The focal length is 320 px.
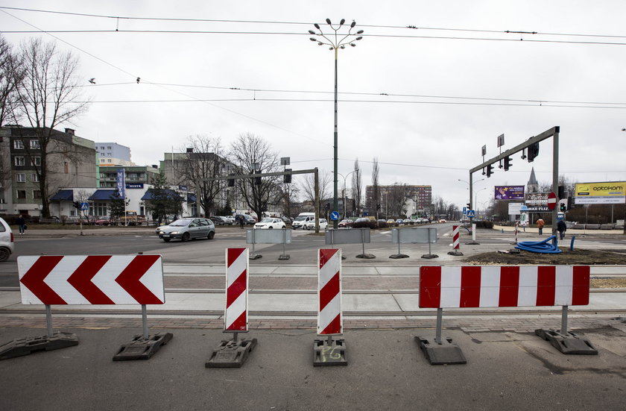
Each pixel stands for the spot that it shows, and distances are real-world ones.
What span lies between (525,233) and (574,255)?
97.9ft

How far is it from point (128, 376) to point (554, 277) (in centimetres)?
507

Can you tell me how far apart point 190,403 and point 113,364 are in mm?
1383

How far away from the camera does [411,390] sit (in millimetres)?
3070

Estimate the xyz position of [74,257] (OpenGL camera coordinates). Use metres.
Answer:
(-3.12, -0.68, -4.22)

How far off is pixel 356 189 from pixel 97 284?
66.2 meters

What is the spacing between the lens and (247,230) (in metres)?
12.8

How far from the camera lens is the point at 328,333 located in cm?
380

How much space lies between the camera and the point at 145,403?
291 centimetres

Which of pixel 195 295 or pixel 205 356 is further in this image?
pixel 195 295

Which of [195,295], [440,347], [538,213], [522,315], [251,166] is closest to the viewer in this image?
[440,347]

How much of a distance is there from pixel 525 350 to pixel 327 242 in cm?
798

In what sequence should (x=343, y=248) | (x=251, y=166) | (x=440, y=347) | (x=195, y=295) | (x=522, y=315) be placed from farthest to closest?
(x=251, y=166) → (x=343, y=248) → (x=195, y=295) → (x=522, y=315) → (x=440, y=347)

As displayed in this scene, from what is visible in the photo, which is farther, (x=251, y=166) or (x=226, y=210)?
(x=226, y=210)

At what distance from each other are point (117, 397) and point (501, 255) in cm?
1270

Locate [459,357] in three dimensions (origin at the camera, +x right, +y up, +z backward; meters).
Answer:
(1.65, -1.71, -3.62)

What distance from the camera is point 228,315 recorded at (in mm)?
3936

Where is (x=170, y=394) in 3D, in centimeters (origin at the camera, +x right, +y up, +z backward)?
(-135, -178, -304)

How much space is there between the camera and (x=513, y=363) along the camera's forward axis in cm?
360

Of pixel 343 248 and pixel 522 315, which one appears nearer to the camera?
pixel 522 315

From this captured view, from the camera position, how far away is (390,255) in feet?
43.5

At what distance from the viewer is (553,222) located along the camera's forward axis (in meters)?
13.6

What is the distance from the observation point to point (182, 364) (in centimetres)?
363
